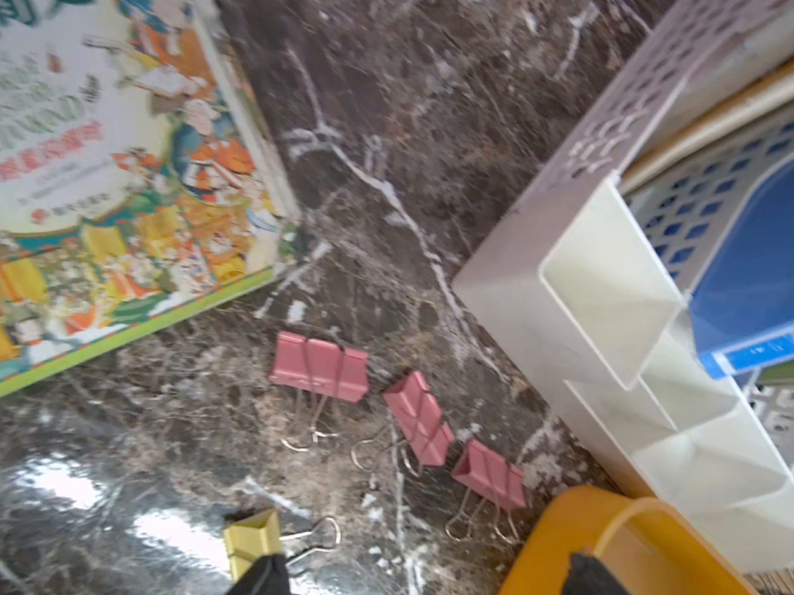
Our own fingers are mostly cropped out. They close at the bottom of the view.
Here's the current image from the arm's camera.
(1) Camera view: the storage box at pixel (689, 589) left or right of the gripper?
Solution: right
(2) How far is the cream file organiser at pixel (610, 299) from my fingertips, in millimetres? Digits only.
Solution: 227
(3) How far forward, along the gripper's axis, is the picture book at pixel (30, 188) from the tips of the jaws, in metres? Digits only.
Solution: 0.131
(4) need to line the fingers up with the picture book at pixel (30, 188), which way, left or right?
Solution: left
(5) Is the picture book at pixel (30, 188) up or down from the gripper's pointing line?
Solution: up
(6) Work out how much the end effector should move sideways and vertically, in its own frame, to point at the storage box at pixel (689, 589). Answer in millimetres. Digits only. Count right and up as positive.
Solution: (233, -268)
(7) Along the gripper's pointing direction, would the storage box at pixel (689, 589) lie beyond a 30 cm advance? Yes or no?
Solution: no
